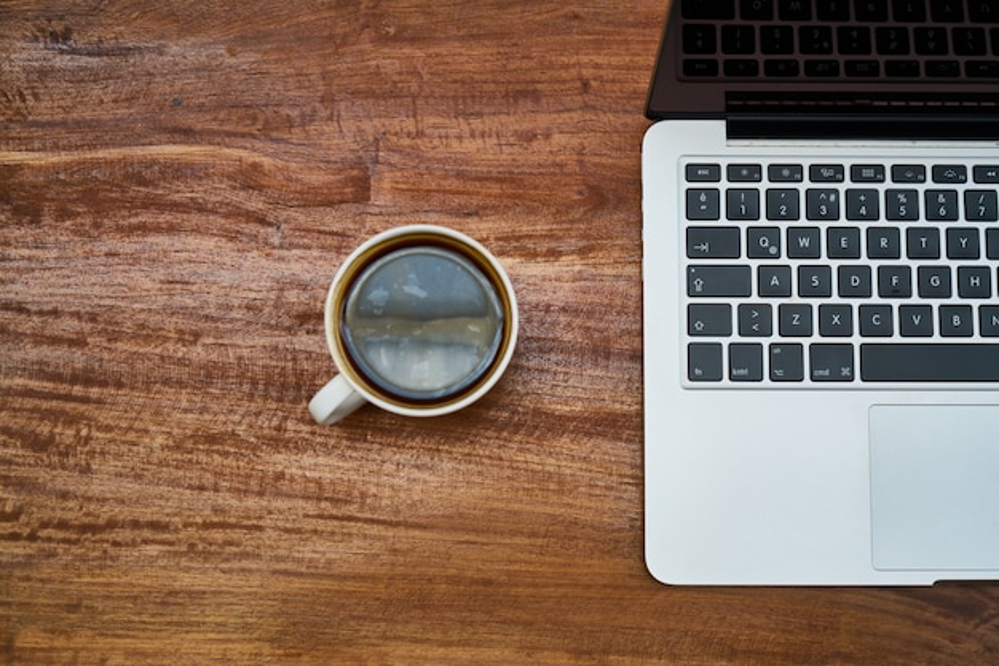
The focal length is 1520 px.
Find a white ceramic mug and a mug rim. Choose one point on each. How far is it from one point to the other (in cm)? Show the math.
White ceramic mug: pixel (417, 325), depth: about 69.1 cm
Mug rim: pixel (377, 253), depth: about 69.1 cm
Gap across the image: about 3.7 cm
Depth gap = 69.1 - 69.1 = 0.0 cm
Total distance = sqrt(gap across the image^2 + depth gap^2) = sqrt(3.7^2 + 0.0^2) = 3.7 cm
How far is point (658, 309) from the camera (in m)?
0.710
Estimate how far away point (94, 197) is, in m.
0.734
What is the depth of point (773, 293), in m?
0.706
